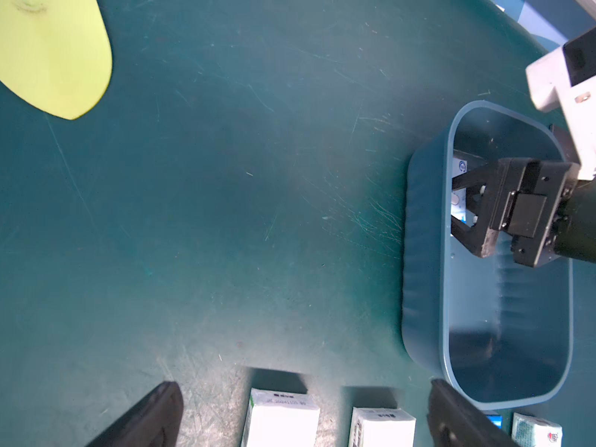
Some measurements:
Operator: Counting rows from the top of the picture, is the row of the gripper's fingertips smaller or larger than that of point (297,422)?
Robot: Smaller
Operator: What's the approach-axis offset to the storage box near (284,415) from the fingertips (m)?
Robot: 0.045 metres
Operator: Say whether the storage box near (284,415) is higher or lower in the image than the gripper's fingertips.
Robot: Lower
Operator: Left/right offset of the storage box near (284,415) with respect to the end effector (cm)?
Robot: Left by 1.6 centimetres
